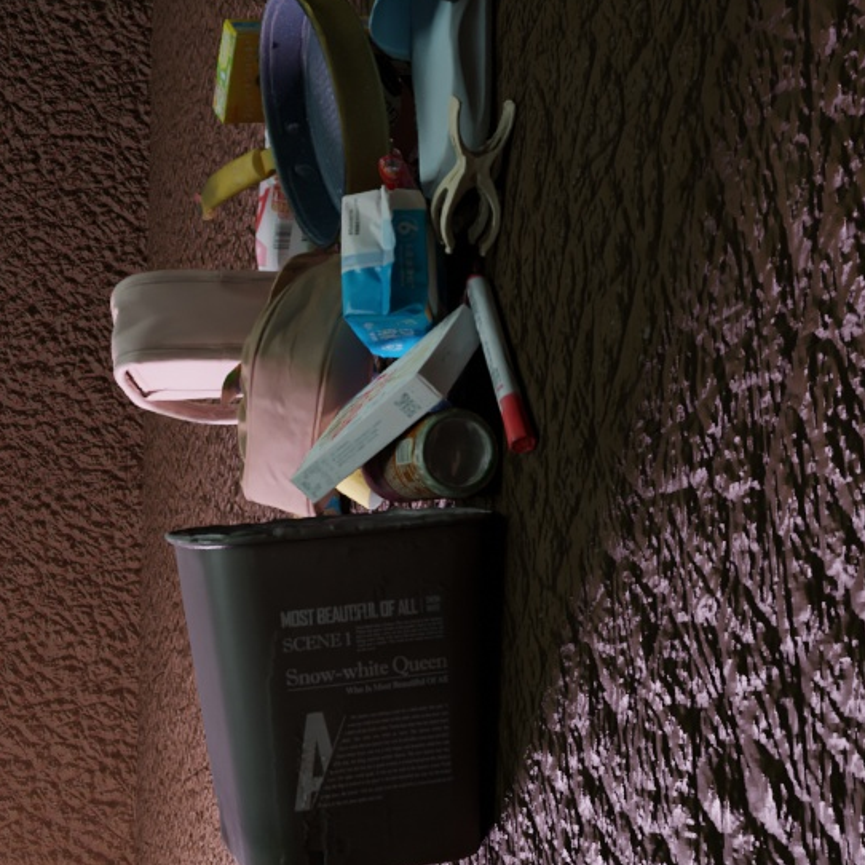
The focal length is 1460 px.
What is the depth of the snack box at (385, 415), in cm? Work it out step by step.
Edge pixels: (296, 487), (477, 331)
Physical size ≈ 16.0 cm
Size in the image = sqrt((477 - 296)^2 + (487 - 331)^2) = 239 px
Distance = focal length * physical size / size in the image = 1460 * 16.0 / 239 = 97.7 cm
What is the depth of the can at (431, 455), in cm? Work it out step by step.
Edge pixels: (366, 465), (497, 465)
Physical size ≈ 8.8 cm
Size in the image = 497 - 366 = 131 px
Distance = focal length * physical size / size in the image = 1460 * 8.8 / 131 = 98.1 cm
